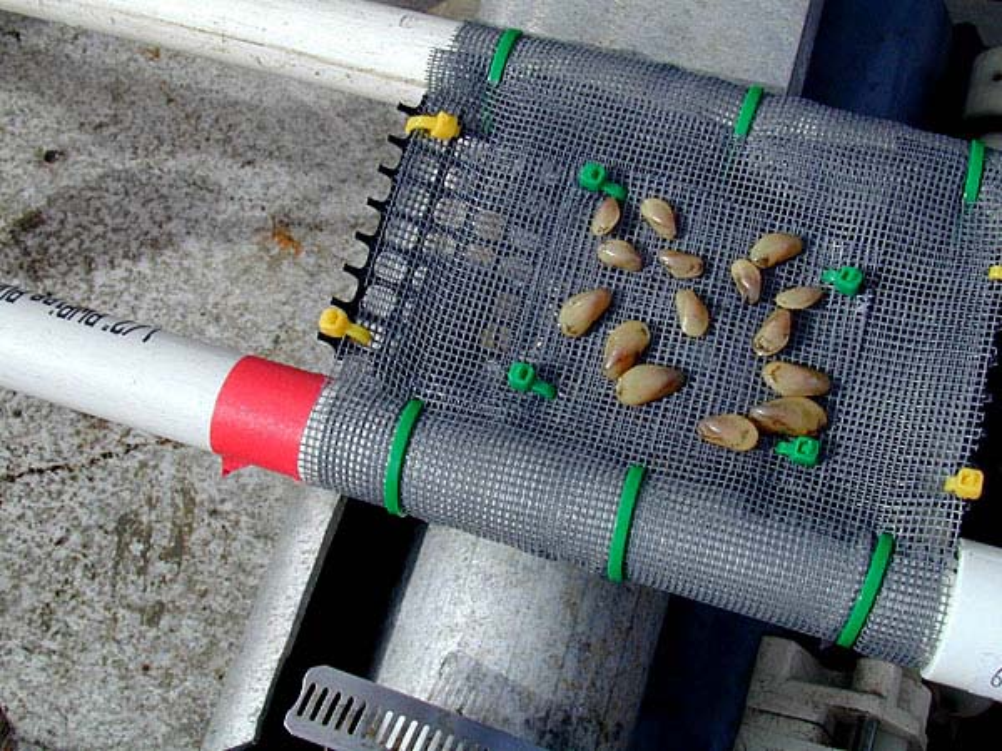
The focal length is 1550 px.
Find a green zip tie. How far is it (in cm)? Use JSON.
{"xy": [399, 456], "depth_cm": 32.9}
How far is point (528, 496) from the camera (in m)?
0.323
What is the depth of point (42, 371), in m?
0.339
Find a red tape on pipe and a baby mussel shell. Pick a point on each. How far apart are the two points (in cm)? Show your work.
Red tape on pipe: pixel (263, 414), depth ≈ 33.4 cm
Baby mussel shell: pixel (789, 416), depth ≈ 32.4 cm
Gap in the image plane ≈ 11.1 cm
Depth gap = 33.4 − 32.4 = 1.0 cm
Straight-line distance = √(gap in the image plane² + depth gap²) = √(11.1² + 1.0²) = 11.1 cm
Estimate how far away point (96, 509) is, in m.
0.427
